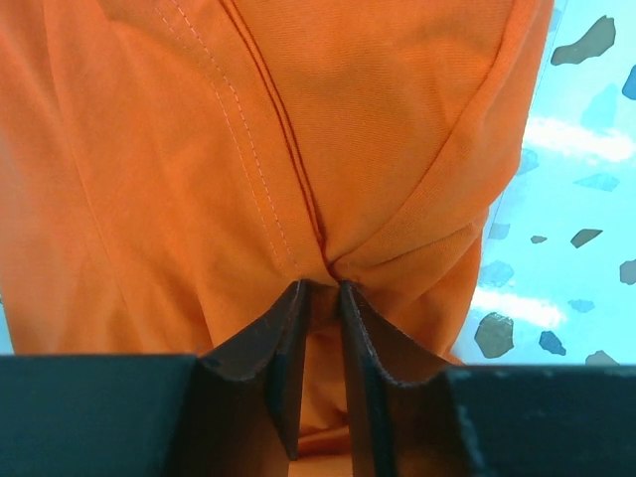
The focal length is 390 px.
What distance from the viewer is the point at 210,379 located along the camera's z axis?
0.133 feet

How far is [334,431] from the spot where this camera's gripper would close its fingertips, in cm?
5.5

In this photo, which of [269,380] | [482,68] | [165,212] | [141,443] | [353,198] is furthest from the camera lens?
[165,212]

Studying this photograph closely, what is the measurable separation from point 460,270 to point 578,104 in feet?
0.216

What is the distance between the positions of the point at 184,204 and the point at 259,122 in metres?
0.041

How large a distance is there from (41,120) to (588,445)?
20.0cm

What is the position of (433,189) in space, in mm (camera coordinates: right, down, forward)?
(32, -16, 115)

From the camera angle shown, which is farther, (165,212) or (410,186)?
(165,212)

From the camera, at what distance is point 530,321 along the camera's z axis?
5.74 inches

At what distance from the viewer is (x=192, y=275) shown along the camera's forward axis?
6.11 inches

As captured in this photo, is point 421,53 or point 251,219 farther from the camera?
point 251,219

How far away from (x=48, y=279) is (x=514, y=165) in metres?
0.198

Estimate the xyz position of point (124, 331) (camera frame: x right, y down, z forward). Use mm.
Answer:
(-89, 38, 171)

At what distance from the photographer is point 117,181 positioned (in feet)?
0.508

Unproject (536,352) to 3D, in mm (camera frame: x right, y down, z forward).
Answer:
(80, 41, 148)

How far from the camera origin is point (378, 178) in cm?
12.2

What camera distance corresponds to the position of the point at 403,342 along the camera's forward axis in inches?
3.48

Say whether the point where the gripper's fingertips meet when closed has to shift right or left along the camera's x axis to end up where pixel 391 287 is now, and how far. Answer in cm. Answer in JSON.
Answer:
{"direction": "right", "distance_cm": 2.4}

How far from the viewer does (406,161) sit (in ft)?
0.386

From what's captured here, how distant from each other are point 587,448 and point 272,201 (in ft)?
0.391

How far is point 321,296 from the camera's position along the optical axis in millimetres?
141

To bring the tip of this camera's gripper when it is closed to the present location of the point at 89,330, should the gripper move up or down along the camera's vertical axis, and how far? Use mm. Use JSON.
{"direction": "down", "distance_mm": 21}

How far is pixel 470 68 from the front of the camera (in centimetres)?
10.8

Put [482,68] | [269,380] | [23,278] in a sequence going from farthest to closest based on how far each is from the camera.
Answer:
1. [23,278]
2. [482,68]
3. [269,380]

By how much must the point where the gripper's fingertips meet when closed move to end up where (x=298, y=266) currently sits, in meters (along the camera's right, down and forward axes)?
(-0.008, -0.010, -0.010)

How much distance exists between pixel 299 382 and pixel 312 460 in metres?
0.047
